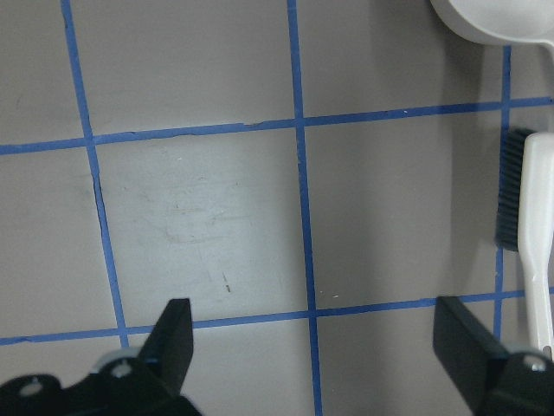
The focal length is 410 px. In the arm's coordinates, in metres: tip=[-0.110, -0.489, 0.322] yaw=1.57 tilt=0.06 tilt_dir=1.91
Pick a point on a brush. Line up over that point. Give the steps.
Brush: at (525, 192)
Where the gripper would land: (285, 188)
Offset right in the picture ≈ 0.259 m
Offset up in the picture ≈ -0.003 m
Picture right, in the arm's axes = (cos(yaw), sin(yaw)) = (cos(1.57), sin(1.57)) = (0.001, 1.000)
Picture up, in the arm's axes = (-sin(yaw), cos(yaw)) = (-1.000, 0.001)
Move = offset right × picture right + offset up × picture up = 0.259 × (0.001, 1.000) + (-0.003) × (-1.000, 0.001) = (0.003, 0.259) m
New position = tip + move = (-0.110, -0.489) + (0.003, 0.259) = (-0.107, -0.230) m
Length of the move = √(0.003² + 0.259²) = 0.259 m
Lined up before moving (within 0.02 m)? 0.259 ≥ 0.02, so no
